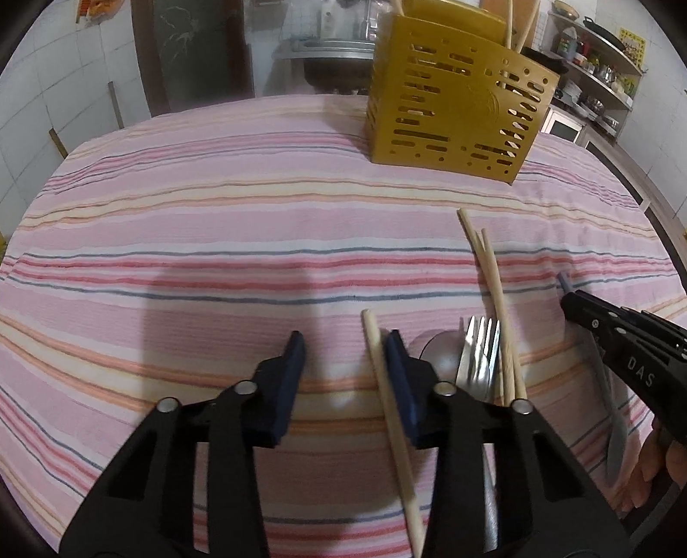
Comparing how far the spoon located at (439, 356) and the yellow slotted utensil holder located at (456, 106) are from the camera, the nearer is the spoon.
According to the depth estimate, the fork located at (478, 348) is 121 millimetres from the camera.
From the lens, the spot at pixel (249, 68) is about 1010 millimetres away.
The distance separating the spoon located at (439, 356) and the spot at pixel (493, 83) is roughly 201 millimetres.
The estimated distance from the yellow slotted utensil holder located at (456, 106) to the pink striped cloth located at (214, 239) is 201 millimetres.
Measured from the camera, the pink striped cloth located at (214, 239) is 151 millimetres away.
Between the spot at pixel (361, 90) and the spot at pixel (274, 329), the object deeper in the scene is the spot at pixel (361, 90).
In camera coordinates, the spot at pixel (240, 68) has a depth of 1002 millimetres.
